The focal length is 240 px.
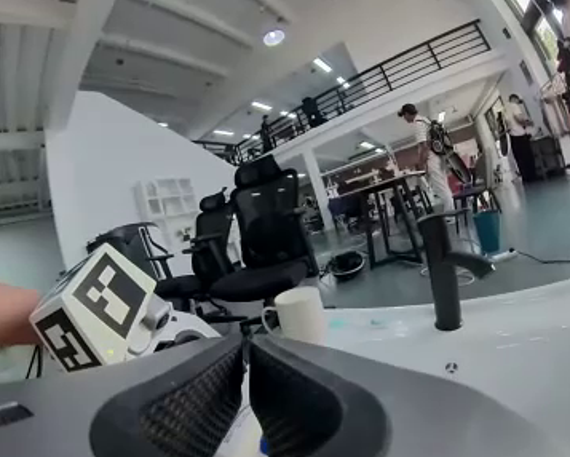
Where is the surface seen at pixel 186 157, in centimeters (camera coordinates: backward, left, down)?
(-421.8, 187.5, -136.6)

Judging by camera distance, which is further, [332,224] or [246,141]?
[246,141]

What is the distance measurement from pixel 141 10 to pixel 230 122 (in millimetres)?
4765

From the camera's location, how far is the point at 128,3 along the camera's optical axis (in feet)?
10.840

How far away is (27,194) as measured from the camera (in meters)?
3.021

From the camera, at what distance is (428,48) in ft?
14.599

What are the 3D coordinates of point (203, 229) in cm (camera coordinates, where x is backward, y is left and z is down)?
(-201.9, 70.9, 1.1)

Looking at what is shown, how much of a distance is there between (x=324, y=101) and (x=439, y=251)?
7074mm

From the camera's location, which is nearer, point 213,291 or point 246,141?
point 213,291

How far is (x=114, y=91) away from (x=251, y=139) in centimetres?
469.8

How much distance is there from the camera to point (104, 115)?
3.006m

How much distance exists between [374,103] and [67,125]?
5927mm

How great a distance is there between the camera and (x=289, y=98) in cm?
783.1

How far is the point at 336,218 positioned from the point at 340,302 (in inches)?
190.07

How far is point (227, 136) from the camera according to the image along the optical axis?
8521mm

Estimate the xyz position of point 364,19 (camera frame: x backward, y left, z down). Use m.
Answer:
(-4.878, -2.224, -5.238)

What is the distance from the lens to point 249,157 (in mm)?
8087

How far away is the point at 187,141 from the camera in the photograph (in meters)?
4.316

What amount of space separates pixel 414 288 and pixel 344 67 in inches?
293.16

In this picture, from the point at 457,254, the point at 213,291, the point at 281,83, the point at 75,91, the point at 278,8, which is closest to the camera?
the point at 457,254

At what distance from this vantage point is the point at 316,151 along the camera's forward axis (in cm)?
675.7

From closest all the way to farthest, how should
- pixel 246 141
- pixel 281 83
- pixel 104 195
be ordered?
pixel 104 195, pixel 281 83, pixel 246 141

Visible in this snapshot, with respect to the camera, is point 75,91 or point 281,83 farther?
point 281,83
